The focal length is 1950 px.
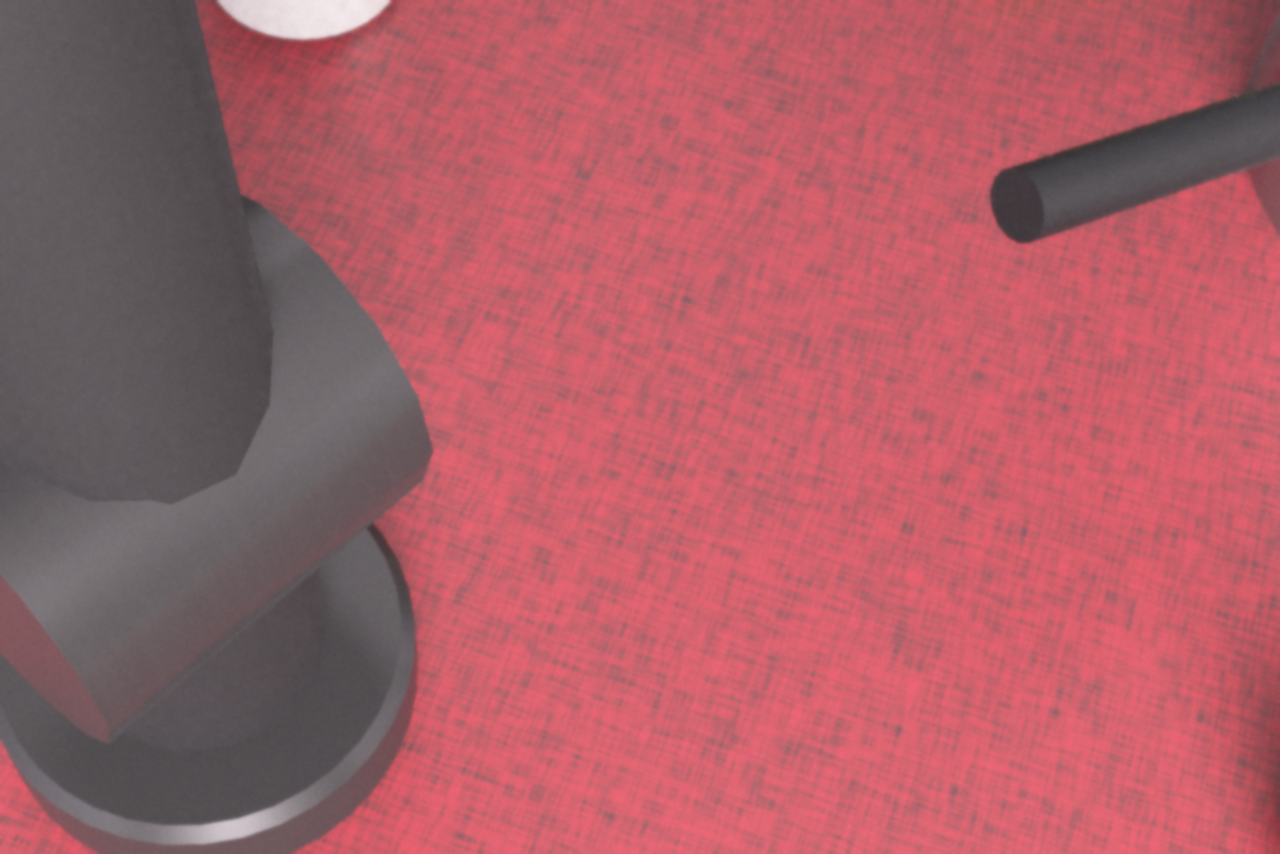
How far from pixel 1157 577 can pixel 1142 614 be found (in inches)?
0.60

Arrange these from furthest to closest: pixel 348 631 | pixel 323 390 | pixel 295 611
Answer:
1. pixel 348 631
2. pixel 295 611
3. pixel 323 390

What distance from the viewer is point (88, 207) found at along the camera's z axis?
1.159 feet

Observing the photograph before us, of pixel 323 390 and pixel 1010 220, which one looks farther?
pixel 1010 220

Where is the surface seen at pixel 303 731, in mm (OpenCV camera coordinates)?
(-96, 86, 553)

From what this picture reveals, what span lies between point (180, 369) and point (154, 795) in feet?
0.60

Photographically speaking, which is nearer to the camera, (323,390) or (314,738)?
(323,390)

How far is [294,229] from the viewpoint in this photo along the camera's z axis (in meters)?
0.69

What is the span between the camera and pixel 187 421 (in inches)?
16.41

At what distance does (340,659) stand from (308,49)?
0.27 metres

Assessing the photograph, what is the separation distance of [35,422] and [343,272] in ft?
0.92

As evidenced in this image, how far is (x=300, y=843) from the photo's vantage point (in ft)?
1.85

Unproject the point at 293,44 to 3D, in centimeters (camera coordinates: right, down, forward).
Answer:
(-13.0, -14.3, 72.9)

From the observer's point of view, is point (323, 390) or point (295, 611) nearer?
point (323, 390)

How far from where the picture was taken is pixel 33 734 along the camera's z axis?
1.795 ft

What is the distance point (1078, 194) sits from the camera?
1.764ft

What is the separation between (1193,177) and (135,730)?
1.113 ft

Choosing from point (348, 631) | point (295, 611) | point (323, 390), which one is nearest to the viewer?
point (323, 390)

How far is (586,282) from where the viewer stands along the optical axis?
68.2 cm

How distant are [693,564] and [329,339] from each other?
20.6cm

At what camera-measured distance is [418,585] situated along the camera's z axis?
61.8cm

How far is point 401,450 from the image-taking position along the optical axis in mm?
475

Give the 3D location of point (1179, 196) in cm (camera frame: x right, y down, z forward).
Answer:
(20.0, -8.5, 72.1)
